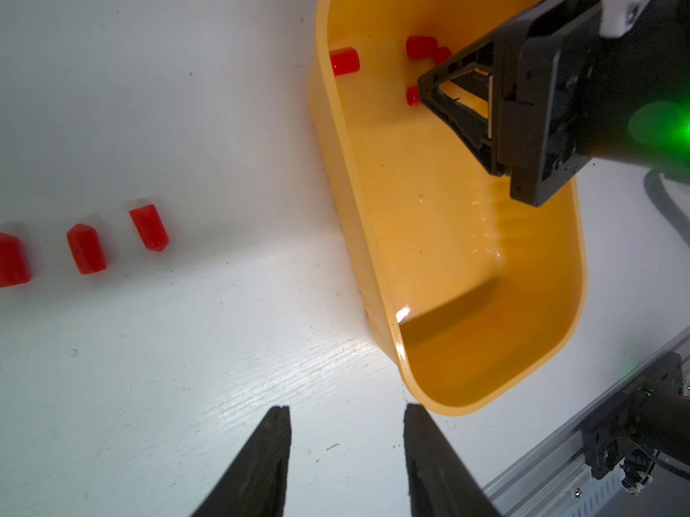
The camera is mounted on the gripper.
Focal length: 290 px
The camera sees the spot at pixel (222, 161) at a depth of eighteen centimetres.
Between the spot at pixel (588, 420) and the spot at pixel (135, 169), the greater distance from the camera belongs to the spot at pixel (588, 420).
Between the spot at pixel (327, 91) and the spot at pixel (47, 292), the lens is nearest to the spot at pixel (327, 91).
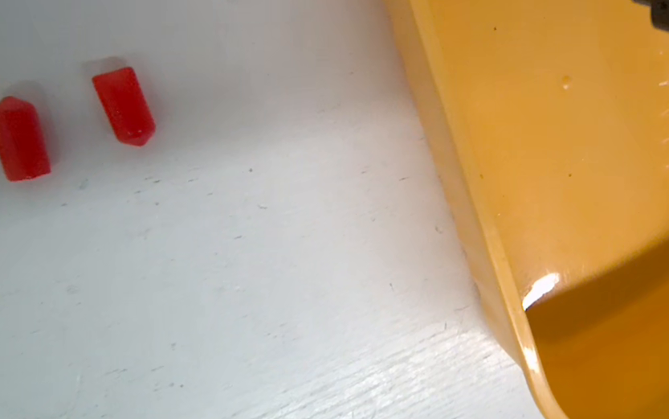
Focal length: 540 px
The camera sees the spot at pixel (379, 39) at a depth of twenty-one centimetres.
